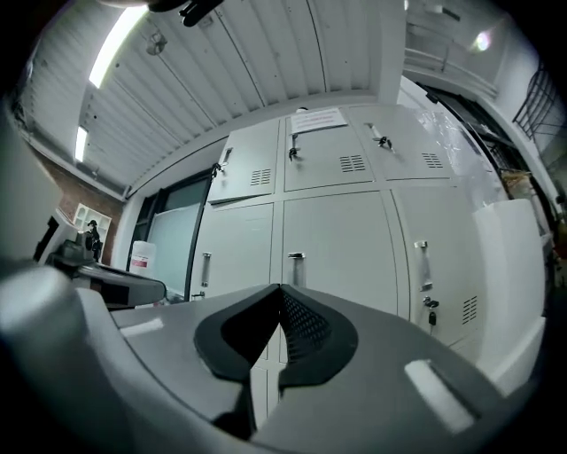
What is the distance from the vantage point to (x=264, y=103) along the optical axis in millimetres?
1283

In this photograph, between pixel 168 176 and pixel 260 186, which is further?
pixel 168 176

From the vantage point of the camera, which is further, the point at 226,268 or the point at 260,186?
the point at 260,186

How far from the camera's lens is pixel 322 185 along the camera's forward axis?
352 mm

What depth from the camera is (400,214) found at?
0.264m

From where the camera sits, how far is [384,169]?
0.311 m

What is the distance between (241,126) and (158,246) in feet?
7.490

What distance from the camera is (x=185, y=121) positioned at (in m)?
1.338

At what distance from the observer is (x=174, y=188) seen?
224.3cm

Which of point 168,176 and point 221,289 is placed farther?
point 168,176

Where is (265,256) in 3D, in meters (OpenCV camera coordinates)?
(-0.044, 0.084, 0.334)

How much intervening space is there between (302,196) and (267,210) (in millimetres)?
108

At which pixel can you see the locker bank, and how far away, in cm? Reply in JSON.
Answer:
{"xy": [337, 249], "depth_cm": 28.7}

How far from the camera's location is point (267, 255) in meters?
0.334

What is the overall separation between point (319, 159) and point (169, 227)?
2455 mm

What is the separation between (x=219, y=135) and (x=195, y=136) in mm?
551

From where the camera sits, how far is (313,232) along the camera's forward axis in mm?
318

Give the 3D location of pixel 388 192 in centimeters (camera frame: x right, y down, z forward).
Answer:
(27.4, -8.0, 28.9)
